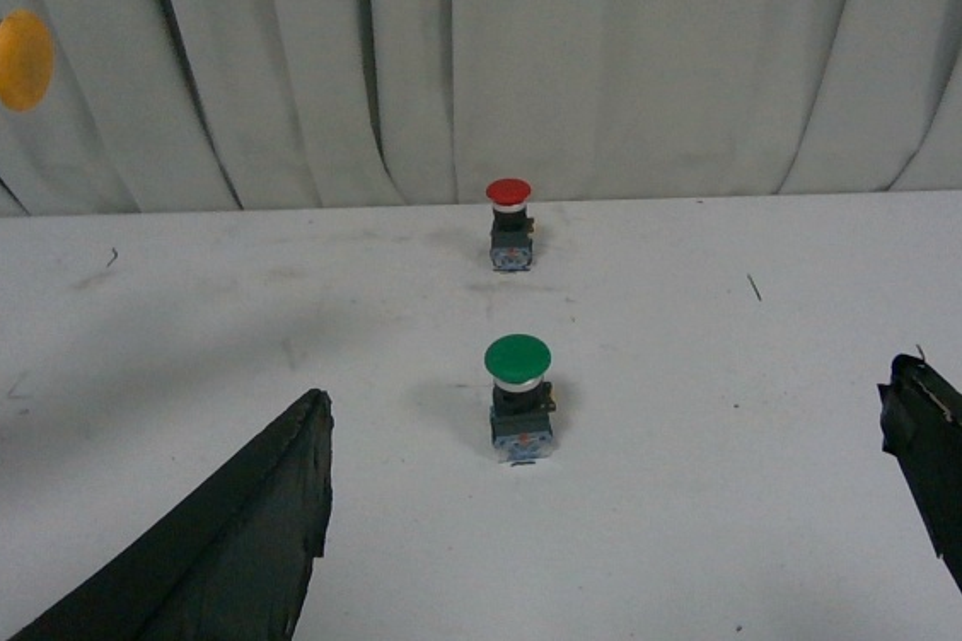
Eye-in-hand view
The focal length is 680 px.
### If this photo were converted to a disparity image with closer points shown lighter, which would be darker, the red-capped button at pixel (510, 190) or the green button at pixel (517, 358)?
The red-capped button.

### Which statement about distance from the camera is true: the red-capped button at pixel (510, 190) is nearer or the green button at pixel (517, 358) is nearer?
The green button is nearer.

